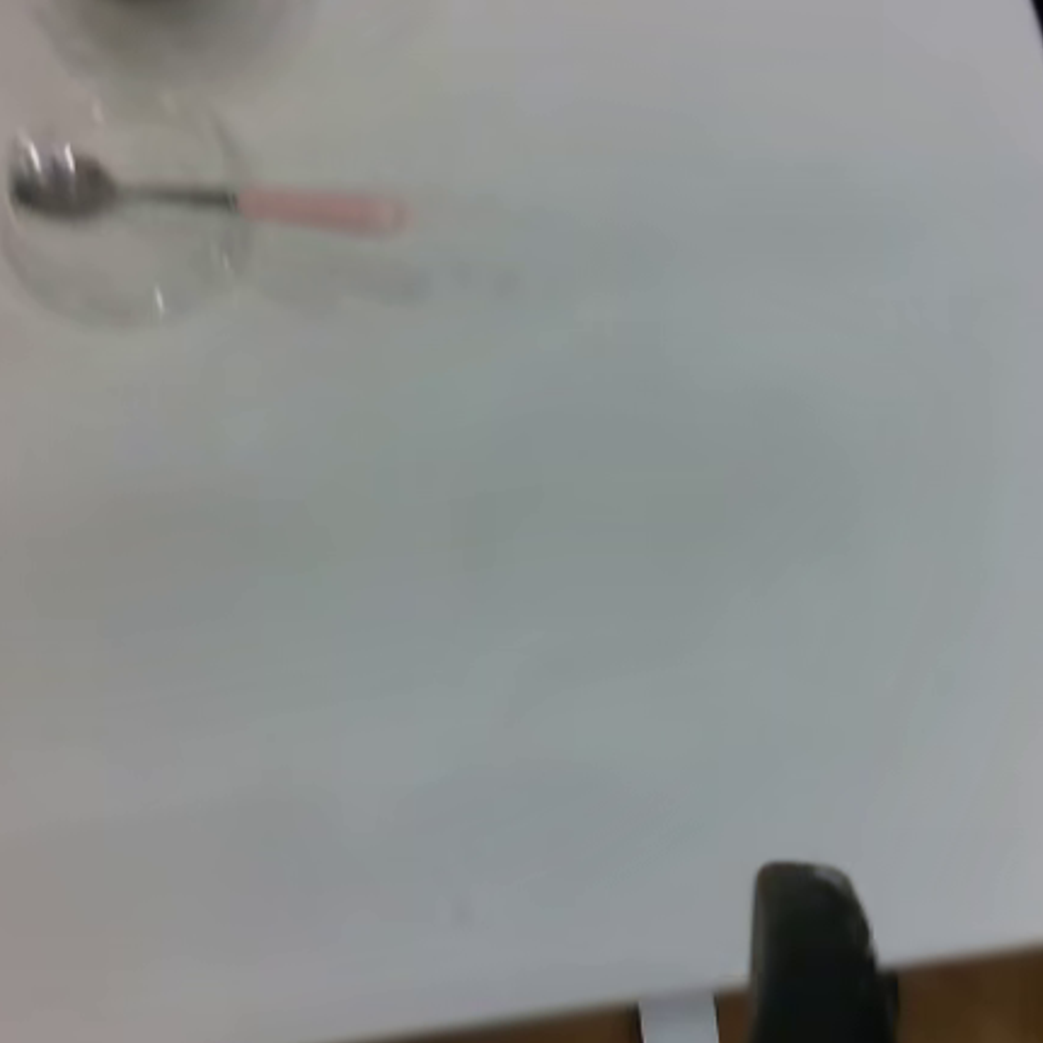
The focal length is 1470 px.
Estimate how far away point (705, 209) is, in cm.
52.8
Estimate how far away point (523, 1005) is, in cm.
43.8
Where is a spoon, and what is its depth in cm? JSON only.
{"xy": [61, 182], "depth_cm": 52.4}
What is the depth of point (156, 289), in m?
0.51
